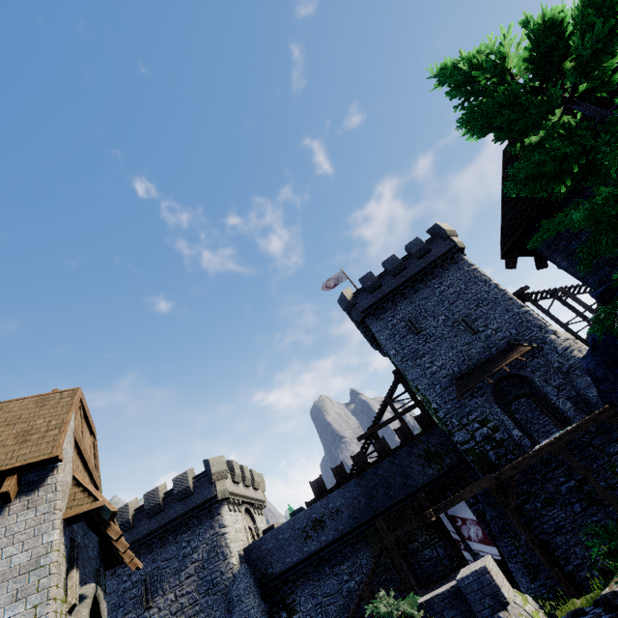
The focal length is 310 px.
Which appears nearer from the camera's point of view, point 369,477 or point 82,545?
point 82,545

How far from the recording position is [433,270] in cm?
2605

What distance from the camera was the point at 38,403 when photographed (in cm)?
906

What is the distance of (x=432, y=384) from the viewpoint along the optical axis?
22453 mm

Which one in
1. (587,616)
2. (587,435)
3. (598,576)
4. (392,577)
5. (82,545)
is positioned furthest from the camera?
(392,577)

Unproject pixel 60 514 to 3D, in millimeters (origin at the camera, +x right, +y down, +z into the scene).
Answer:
(-5164, 4262, 6418)

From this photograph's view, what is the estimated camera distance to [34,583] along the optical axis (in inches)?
220

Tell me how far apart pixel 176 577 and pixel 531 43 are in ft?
106

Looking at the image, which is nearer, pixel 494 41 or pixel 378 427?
pixel 494 41

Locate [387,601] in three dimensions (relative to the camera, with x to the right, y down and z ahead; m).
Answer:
(2.08, 7.72, 8.17)

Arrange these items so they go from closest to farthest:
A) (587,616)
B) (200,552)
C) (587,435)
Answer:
1. (587,616)
2. (587,435)
3. (200,552)

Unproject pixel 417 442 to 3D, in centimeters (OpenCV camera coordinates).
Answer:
(806, 992, 2292)

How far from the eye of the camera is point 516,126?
19.0ft

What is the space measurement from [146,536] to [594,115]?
32709 mm

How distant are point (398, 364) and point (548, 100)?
20586mm

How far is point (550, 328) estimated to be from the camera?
20844 millimetres

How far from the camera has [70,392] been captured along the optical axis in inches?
382

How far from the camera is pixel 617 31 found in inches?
209

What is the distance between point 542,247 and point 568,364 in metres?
15.3

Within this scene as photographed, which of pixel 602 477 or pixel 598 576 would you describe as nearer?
pixel 598 576

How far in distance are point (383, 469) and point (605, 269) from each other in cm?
2000

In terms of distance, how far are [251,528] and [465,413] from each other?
2121cm

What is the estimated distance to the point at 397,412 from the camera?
25859mm
